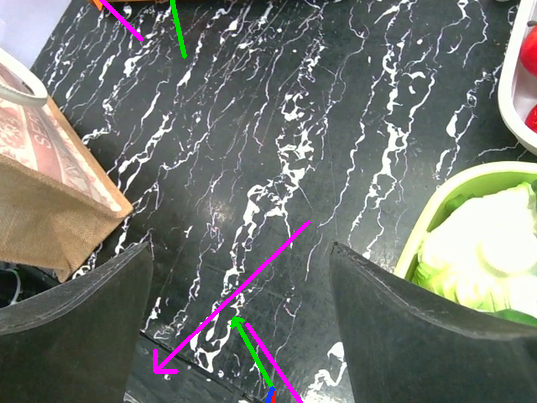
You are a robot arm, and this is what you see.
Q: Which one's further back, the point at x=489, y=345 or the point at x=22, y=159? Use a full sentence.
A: Between the point at x=489, y=345 and the point at x=22, y=159, the object deeper in the scene is the point at x=22, y=159.
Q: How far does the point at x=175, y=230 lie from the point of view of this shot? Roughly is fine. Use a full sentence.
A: Along the camera's viewing axis, the point at x=175, y=230 is 46 centimetres out.
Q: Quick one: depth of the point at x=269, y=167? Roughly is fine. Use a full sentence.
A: Judging by eye, the point at x=269, y=167 is 45 centimetres from the camera.
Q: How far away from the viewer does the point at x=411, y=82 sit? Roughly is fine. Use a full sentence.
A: From the viewpoint of this photo, the point at x=411, y=82 is 43 centimetres away.
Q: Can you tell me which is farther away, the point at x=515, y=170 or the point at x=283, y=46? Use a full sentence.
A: When the point at x=515, y=170 and the point at x=283, y=46 are compared by camera distance, the farther is the point at x=283, y=46.
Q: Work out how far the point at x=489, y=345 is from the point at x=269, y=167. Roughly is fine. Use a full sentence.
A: The real-world distance between the point at x=489, y=345 and the point at x=269, y=167 is approximately 40 centimetres.
